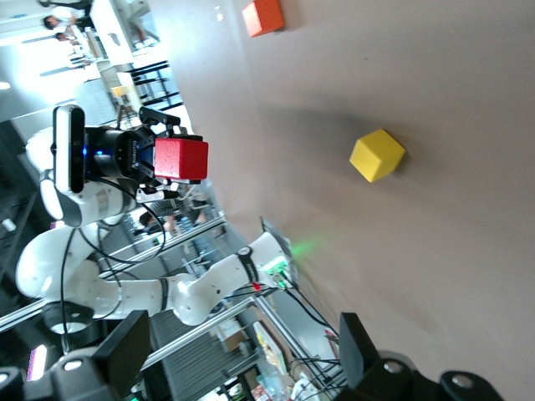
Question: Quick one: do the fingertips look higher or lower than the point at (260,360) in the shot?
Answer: higher

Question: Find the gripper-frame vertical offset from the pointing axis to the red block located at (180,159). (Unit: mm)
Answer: 84 mm up

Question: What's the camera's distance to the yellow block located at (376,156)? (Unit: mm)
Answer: 438 mm

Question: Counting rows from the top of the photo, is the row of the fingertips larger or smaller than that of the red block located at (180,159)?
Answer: larger

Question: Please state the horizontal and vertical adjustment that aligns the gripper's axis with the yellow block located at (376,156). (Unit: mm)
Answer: 158 mm to the right and 89 mm up

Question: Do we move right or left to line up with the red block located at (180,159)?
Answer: left

